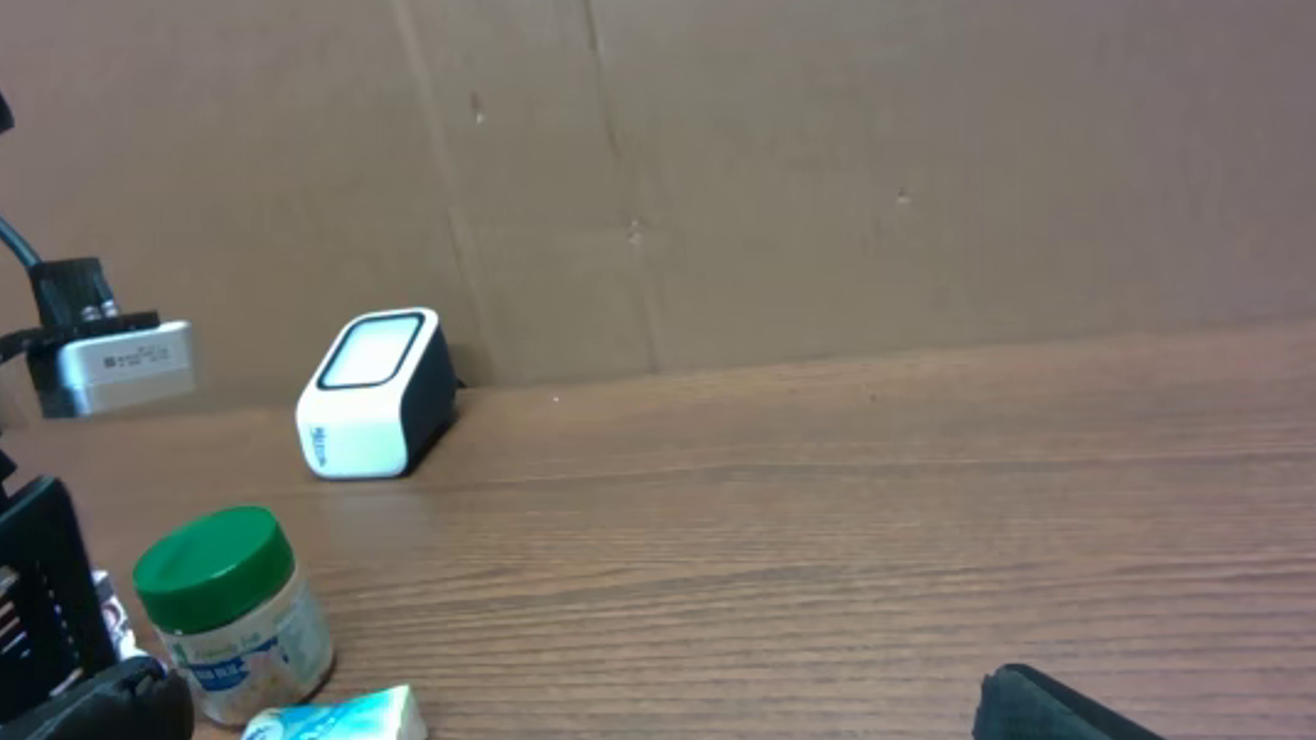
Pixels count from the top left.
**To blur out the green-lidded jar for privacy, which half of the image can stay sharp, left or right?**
right

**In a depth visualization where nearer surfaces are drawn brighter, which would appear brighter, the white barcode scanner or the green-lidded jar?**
the green-lidded jar

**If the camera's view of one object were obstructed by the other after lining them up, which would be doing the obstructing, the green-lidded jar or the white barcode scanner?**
the green-lidded jar

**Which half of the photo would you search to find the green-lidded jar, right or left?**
left

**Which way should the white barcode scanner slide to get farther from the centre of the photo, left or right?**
left

